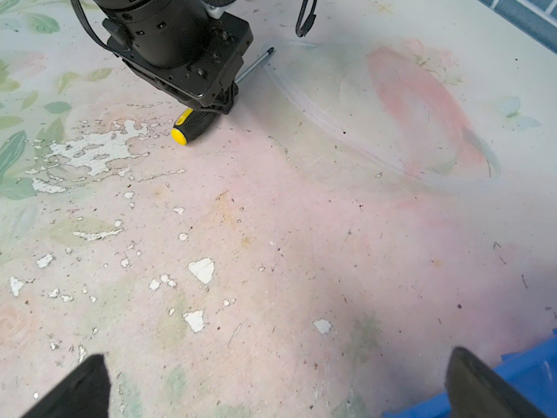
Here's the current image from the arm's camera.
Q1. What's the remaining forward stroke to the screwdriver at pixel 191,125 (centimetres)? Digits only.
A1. 24

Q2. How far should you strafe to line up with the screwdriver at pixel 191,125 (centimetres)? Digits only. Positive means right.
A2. -7

